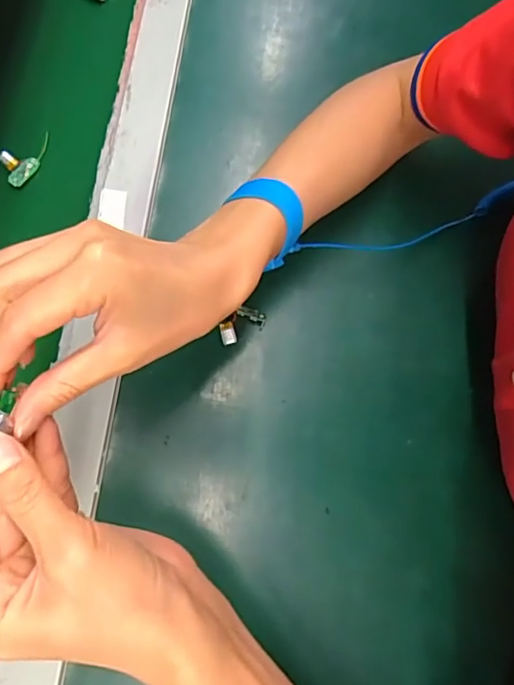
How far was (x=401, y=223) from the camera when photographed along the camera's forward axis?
0.47 m

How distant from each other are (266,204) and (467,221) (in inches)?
7.79

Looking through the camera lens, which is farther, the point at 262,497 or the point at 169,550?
the point at 262,497

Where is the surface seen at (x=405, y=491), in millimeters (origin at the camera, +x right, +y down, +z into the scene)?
(97, 95, 387)

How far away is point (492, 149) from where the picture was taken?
34.4 centimetres

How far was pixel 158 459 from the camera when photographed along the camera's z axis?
38.0 cm

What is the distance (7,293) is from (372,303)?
0.892 feet

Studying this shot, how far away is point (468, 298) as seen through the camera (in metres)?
0.42

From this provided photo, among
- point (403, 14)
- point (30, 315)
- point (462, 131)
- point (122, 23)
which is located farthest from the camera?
point (122, 23)

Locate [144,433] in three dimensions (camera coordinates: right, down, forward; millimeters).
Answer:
(-77, 59, 381)

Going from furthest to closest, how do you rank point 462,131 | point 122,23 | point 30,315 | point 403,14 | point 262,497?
point 122,23
point 403,14
point 262,497
point 462,131
point 30,315

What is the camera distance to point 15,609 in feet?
0.74

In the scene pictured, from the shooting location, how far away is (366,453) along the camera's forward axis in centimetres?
39.3

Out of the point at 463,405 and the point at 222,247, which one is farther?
the point at 463,405

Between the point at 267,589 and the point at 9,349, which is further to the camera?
the point at 267,589

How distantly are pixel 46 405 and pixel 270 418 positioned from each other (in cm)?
18.2

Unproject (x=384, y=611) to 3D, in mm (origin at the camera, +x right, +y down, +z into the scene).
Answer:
(77, 163, 373)

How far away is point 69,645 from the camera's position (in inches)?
8.96

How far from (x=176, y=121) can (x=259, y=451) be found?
0.871 ft

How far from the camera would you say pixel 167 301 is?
0.24m

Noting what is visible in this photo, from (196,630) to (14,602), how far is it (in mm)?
73

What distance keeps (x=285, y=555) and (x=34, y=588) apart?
0.18m

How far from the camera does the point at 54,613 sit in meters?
0.22
